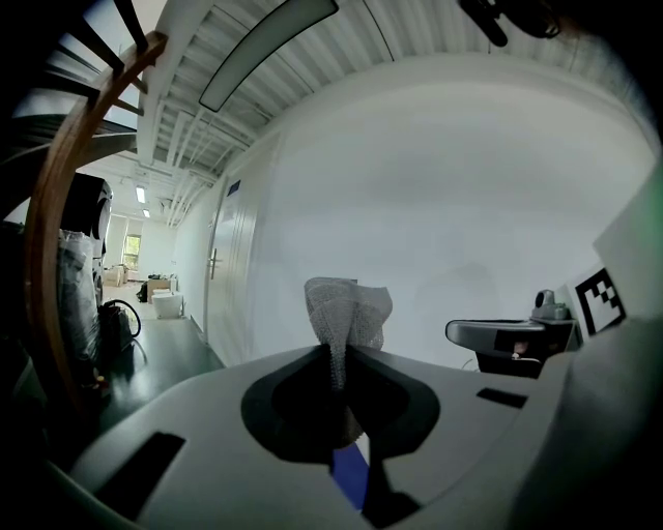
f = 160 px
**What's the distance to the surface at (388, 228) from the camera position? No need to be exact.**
0.55 metres

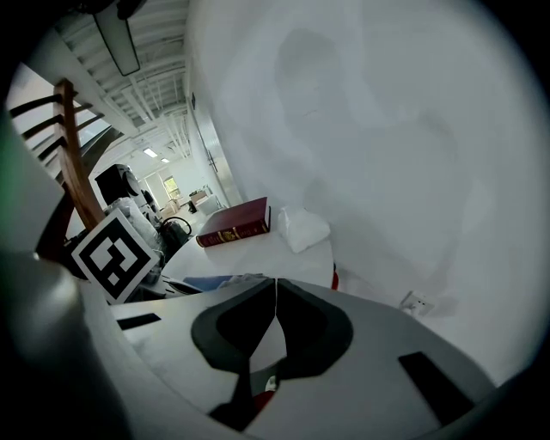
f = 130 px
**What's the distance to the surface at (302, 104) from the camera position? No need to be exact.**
0.28 metres

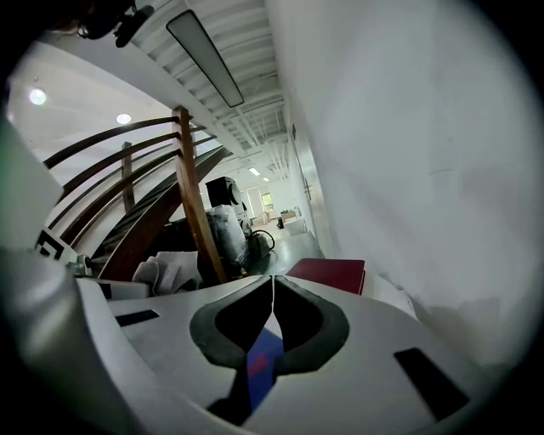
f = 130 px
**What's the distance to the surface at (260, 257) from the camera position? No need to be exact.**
2.21 metres

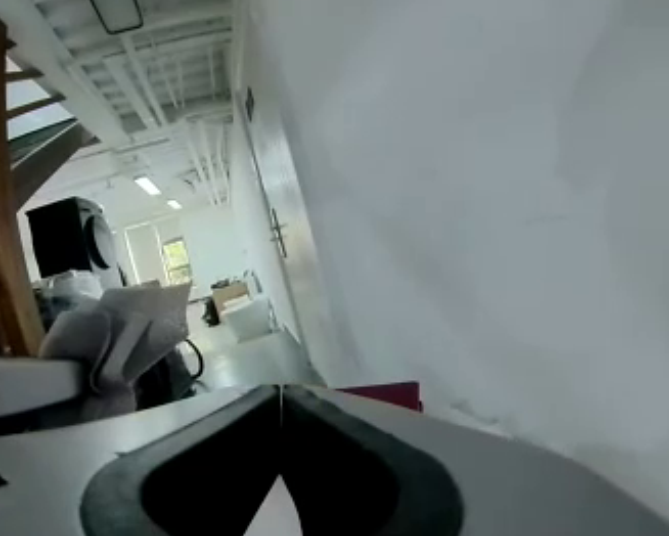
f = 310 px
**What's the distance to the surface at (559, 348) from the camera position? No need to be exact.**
0.36 metres

